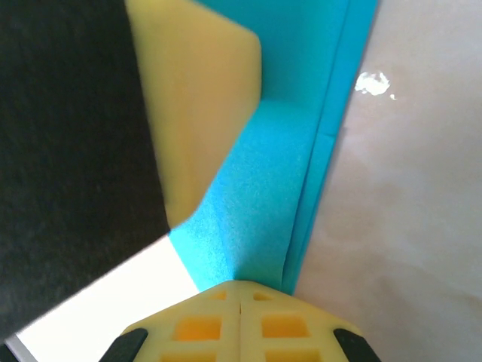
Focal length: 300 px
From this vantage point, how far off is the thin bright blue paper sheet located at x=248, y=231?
8.3cm
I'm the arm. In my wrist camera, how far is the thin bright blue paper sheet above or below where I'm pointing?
2.4cm up
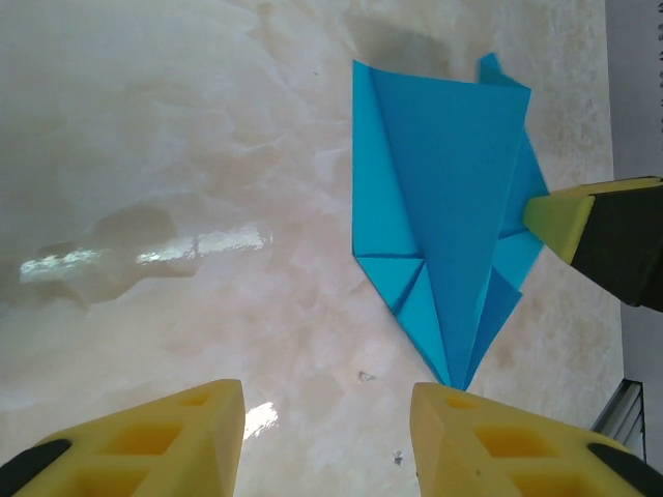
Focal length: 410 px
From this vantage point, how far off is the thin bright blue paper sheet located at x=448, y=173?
19.3cm
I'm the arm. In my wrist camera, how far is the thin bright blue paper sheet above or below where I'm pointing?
2.1cm up
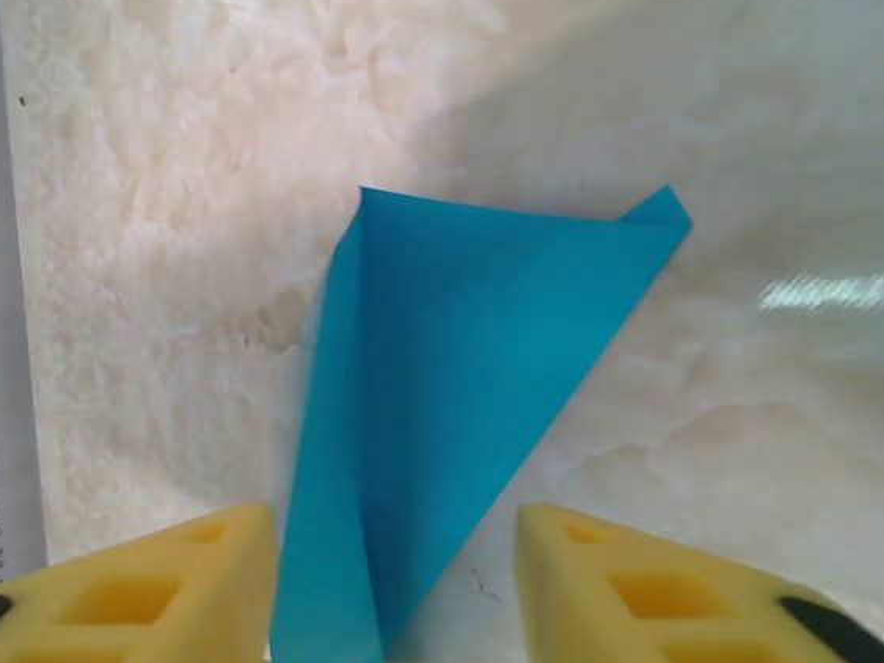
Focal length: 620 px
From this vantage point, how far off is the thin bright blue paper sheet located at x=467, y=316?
18.4cm
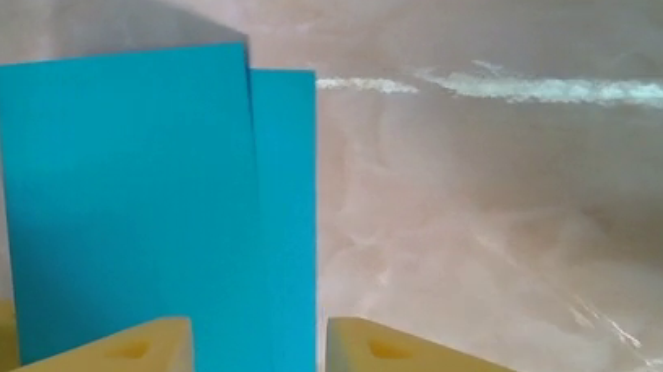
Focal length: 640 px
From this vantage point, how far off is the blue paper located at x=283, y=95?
14.3cm
